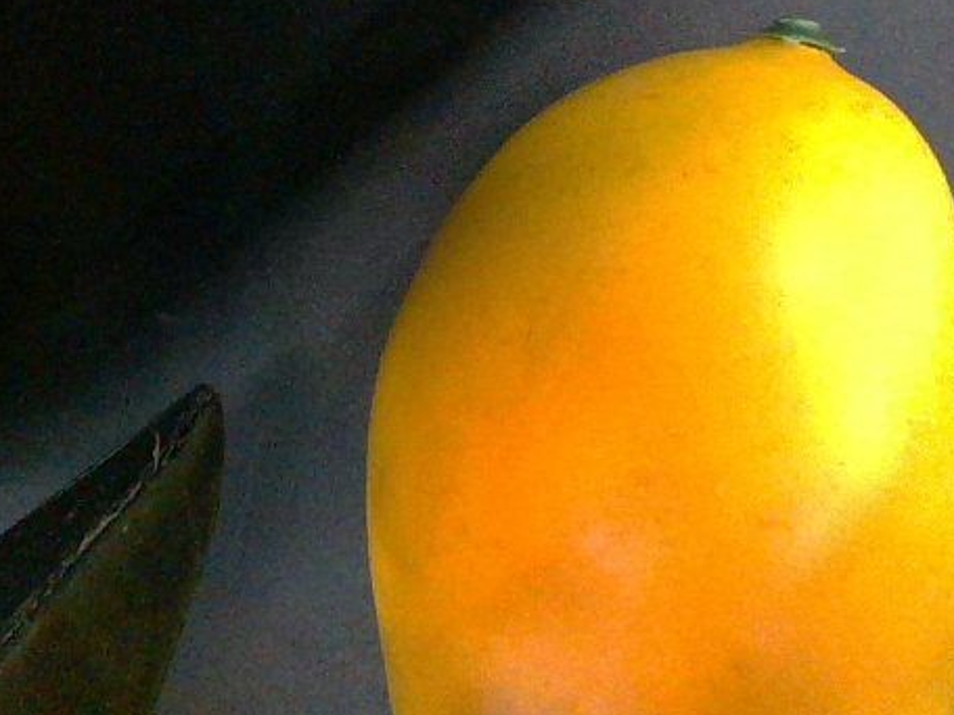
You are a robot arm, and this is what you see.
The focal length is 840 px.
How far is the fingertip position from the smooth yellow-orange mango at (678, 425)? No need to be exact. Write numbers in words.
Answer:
Four centimetres
